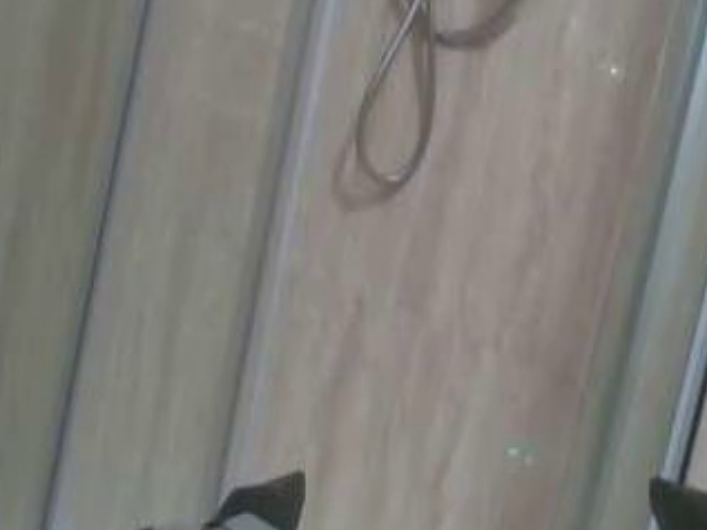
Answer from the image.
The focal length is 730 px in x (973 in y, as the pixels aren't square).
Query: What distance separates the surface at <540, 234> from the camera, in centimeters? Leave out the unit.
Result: 108.5
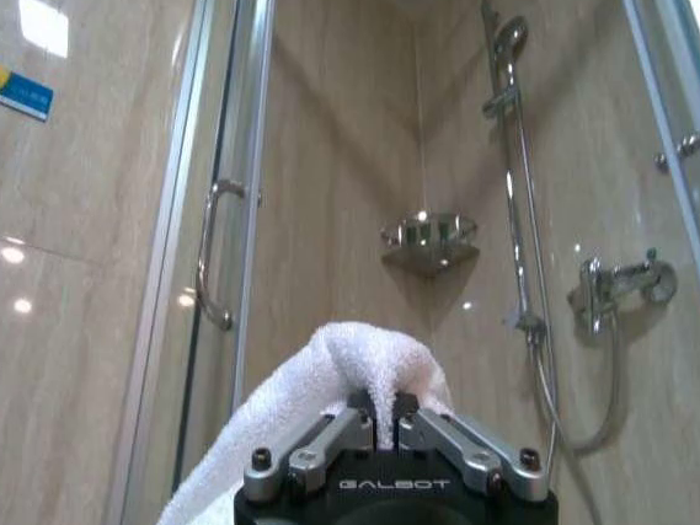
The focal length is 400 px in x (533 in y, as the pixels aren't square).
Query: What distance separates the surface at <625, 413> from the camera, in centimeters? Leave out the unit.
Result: 74.3
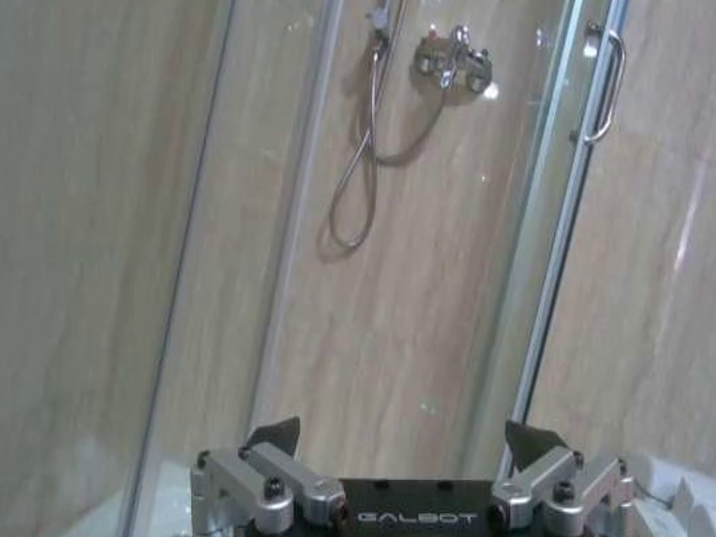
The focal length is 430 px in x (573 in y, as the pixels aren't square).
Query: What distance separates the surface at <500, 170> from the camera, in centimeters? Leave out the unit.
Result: 110.4
